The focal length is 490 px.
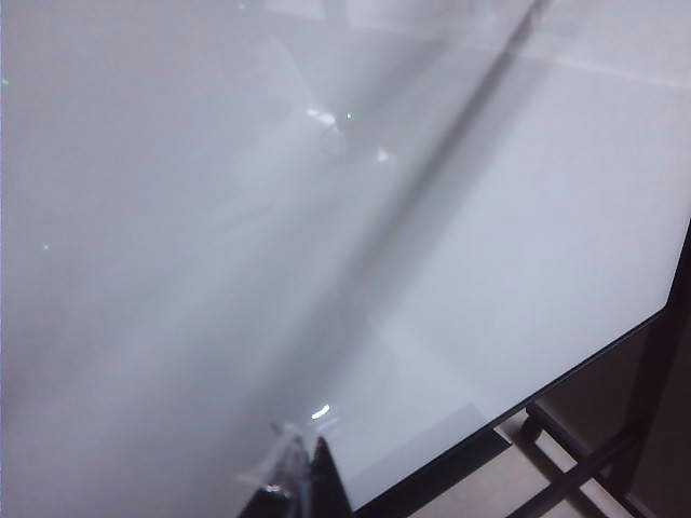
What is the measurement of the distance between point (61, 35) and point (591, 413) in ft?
4.20

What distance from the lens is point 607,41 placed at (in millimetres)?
378

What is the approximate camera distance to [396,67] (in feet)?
0.98

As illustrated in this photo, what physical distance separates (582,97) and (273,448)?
38.9 centimetres

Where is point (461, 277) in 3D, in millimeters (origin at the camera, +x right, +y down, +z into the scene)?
(95, 16, 435)

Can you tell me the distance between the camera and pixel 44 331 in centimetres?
26.4

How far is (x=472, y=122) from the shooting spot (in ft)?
1.15

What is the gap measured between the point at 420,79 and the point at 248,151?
12.0cm

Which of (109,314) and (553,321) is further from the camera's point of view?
(553,321)

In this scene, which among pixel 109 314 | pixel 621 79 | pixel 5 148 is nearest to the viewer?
pixel 5 148

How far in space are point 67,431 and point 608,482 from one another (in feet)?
3.94

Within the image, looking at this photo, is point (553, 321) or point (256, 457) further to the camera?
point (553, 321)

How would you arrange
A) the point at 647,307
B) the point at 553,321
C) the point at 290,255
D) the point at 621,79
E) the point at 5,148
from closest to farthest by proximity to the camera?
the point at 5,148, the point at 290,255, the point at 621,79, the point at 553,321, the point at 647,307

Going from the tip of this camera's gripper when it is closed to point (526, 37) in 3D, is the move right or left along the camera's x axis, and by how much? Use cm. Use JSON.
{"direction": "right", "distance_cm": 12.7}

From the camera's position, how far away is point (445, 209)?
0.38 metres

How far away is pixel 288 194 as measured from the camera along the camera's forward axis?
30.3 centimetres

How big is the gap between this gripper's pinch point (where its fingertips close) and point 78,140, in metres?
0.20

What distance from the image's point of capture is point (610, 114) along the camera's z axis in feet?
1.39

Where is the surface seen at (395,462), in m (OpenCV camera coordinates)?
(0.045, 0.223, 0.541)

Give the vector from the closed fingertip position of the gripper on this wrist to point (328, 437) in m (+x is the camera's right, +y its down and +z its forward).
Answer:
(-0.015, 0.128, 0.363)

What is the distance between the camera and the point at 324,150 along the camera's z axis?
0.987 feet

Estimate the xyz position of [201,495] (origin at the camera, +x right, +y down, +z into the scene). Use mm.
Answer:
(-129, 199, 416)

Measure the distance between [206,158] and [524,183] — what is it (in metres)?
0.27

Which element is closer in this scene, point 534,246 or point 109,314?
point 109,314

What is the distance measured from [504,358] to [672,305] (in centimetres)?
36.0

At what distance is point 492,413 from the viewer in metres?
0.60

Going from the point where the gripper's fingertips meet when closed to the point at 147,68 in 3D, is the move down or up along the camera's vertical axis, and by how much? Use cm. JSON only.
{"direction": "up", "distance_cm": 12.5}
